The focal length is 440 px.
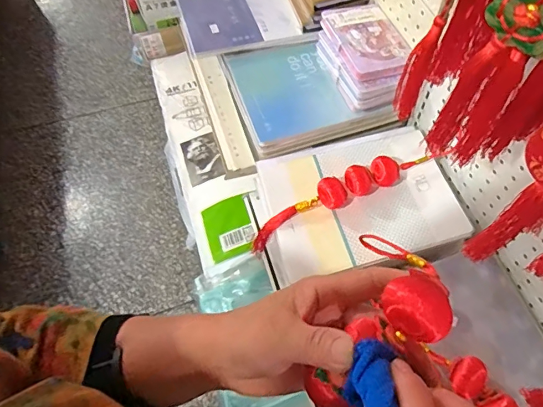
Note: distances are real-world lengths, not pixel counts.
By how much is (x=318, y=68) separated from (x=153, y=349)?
0.519m

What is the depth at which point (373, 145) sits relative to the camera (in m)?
0.637

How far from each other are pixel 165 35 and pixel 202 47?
1.411 ft

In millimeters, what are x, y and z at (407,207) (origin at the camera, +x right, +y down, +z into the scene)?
(188, 4, 589)

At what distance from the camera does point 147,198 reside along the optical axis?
1.532 meters

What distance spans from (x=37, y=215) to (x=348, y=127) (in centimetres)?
120.8

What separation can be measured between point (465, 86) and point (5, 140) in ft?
5.632

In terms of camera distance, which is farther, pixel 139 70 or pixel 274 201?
pixel 139 70

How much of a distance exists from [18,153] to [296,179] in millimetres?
1343

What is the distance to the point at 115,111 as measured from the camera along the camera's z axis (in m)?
1.679

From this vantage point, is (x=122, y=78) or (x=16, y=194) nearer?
(x=16, y=194)

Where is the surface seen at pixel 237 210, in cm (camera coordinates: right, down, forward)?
(-6.0, 0.9, 83.5)

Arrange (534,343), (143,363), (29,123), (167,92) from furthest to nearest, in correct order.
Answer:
(29,123), (167,92), (534,343), (143,363)

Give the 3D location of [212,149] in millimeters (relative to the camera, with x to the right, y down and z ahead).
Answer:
(-117, -113, 899)

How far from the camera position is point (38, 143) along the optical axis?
1.640 m

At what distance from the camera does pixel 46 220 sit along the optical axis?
4.917 feet

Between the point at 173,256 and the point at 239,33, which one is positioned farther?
the point at 173,256

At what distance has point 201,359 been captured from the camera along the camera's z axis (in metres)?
0.317

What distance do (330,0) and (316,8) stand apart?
3.1 cm

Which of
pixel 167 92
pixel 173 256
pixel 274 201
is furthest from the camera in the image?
pixel 173 256

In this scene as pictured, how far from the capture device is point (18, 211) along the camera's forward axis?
4.904 ft

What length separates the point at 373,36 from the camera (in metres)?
0.615

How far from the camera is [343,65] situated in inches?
24.23
